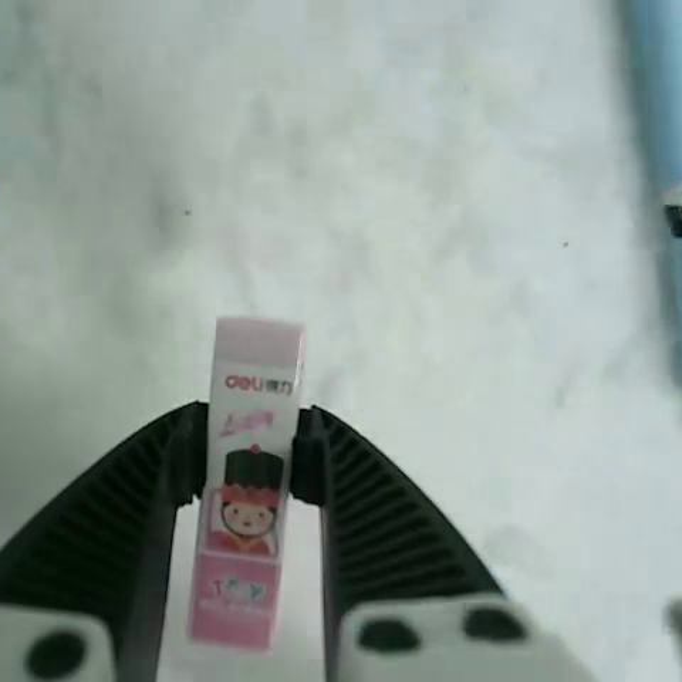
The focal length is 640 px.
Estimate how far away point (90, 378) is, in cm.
18.7
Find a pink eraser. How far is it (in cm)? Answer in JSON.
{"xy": [257, 374], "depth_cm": 13.2}
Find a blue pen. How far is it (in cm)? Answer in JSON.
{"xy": [675, 142], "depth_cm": 15.6}
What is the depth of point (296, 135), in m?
0.155
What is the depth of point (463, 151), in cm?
15.8
